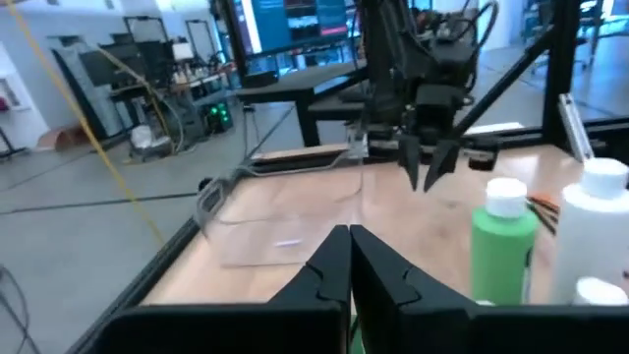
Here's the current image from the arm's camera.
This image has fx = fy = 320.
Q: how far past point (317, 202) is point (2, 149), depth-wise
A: 422 cm
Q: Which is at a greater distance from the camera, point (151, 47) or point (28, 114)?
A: point (28, 114)
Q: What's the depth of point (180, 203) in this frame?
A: 271 cm
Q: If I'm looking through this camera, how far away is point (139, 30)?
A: 439 cm
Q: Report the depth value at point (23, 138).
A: 490 cm
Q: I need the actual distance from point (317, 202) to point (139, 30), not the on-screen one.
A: 499 cm
